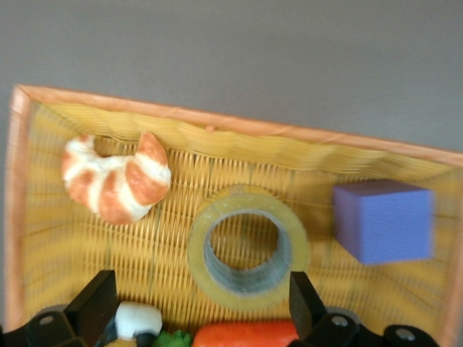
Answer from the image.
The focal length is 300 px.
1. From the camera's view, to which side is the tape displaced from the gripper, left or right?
Right
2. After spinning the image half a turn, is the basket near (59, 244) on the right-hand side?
Yes
